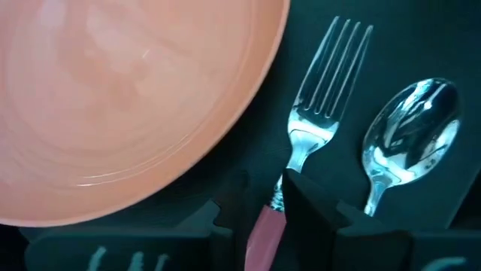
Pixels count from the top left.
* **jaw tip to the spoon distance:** 79 millimetres
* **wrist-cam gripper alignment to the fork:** Right: 34 millimetres, up: 32 millimetres
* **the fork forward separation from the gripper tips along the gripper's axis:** 44 millimetres
